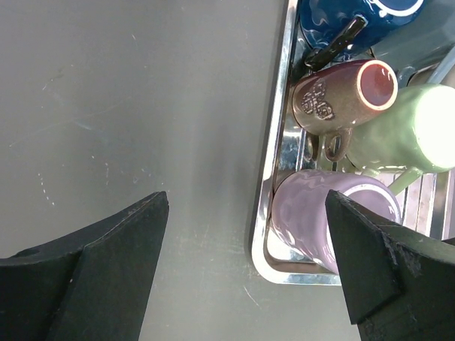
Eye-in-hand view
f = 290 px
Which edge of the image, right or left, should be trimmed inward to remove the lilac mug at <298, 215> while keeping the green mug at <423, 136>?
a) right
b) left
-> b
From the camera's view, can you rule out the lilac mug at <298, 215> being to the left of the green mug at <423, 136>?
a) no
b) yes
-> a
